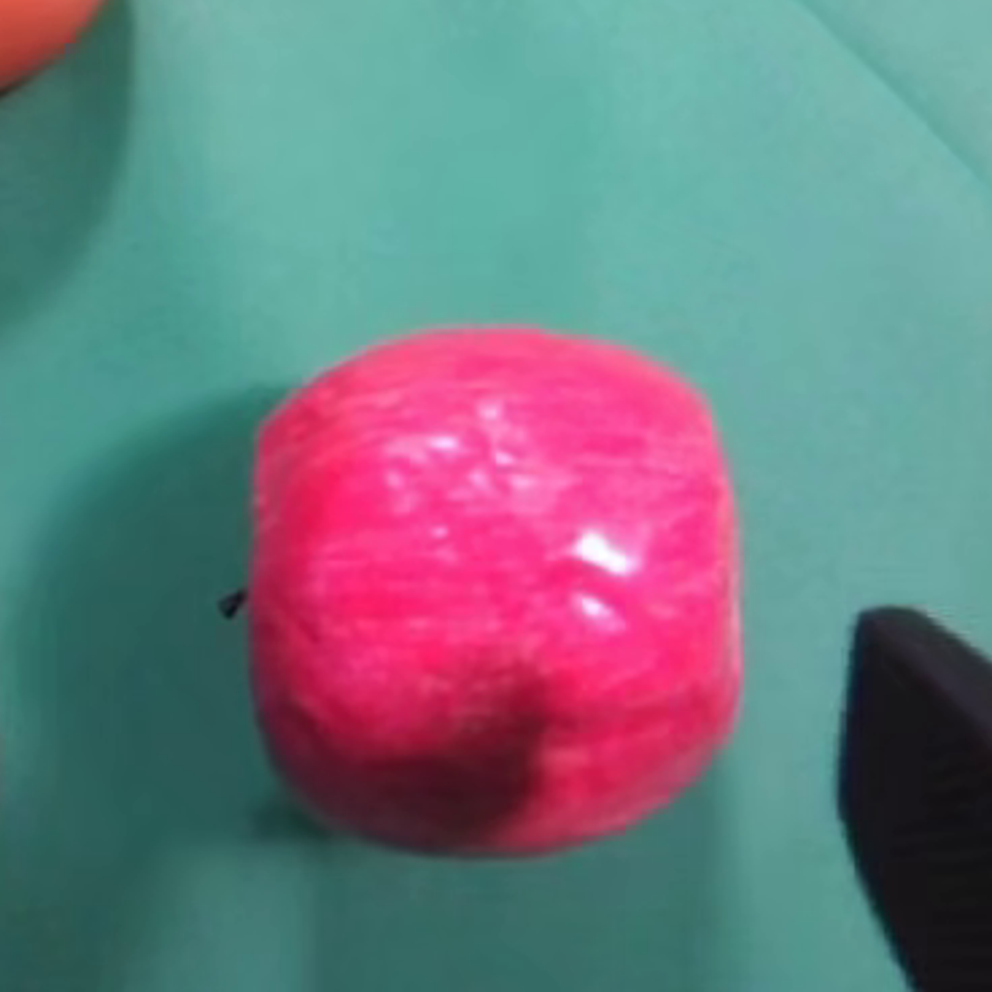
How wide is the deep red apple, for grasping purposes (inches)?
2.4 in
